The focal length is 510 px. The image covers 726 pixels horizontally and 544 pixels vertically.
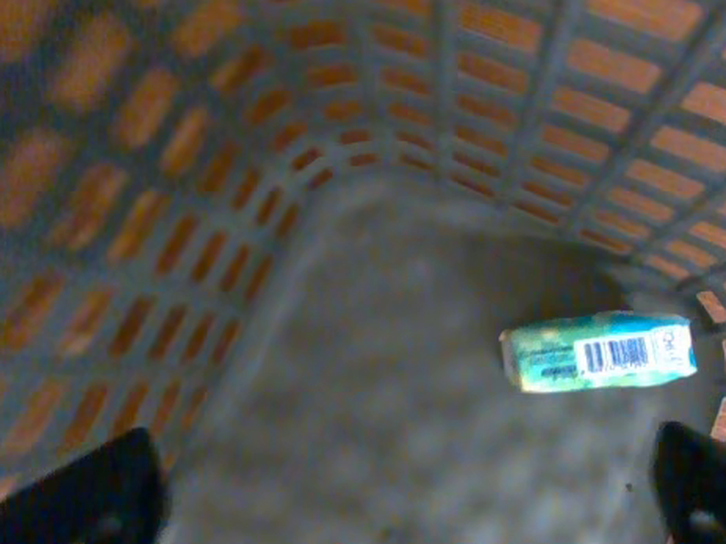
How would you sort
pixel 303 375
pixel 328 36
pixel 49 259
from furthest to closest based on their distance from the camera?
1. pixel 303 375
2. pixel 328 36
3. pixel 49 259

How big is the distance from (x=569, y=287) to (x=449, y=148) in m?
0.099

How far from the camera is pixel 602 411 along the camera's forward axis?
0.248 m

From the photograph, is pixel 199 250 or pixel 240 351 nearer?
pixel 199 250

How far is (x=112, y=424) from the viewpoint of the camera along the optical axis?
217mm

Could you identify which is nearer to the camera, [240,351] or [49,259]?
[49,259]

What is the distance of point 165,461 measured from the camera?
0.869ft

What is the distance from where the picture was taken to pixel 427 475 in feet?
0.854

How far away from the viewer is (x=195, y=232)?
0.701 ft

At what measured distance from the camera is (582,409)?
9.85 inches

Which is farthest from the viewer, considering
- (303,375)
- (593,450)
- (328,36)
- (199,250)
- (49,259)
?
(303,375)

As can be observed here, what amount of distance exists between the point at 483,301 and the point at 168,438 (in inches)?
6.82

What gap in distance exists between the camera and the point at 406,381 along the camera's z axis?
270 millimetres

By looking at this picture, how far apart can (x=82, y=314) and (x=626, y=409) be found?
24.4cm

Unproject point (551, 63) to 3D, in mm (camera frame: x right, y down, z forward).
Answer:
(57, -63, 148)

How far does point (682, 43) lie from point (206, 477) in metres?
0.283

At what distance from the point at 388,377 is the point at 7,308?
17.1 cm

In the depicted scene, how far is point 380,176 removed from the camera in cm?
28.1

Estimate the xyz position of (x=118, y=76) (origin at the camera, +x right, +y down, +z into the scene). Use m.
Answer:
(-0.069, -0.056, 0.152)

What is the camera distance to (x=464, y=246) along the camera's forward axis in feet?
0.900

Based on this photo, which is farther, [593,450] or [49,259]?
[593,450]

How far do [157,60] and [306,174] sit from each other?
111 millimetres

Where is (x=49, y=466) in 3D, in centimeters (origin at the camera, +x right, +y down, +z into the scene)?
(-11.4, 7.1, 19.5)
